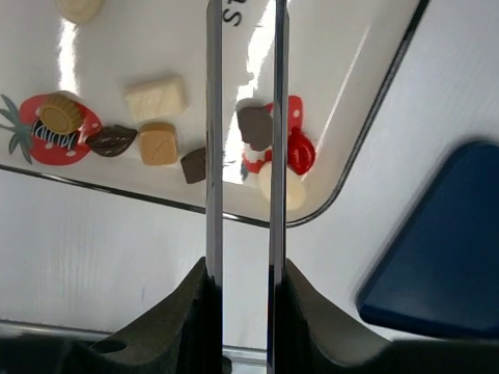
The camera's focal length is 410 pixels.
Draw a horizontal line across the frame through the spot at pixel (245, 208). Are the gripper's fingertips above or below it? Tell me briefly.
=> The gripper's fingertips appear below the spot at pixel (245, 208) in the frame.
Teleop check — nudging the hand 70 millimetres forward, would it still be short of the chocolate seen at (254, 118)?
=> yes
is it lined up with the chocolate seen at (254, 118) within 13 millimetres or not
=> no
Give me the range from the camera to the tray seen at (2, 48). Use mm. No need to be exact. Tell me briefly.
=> 233 millimetres.
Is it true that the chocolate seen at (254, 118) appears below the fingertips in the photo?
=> No.
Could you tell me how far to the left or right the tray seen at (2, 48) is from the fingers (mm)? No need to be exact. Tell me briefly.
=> My estimate is 141 millimetres left.
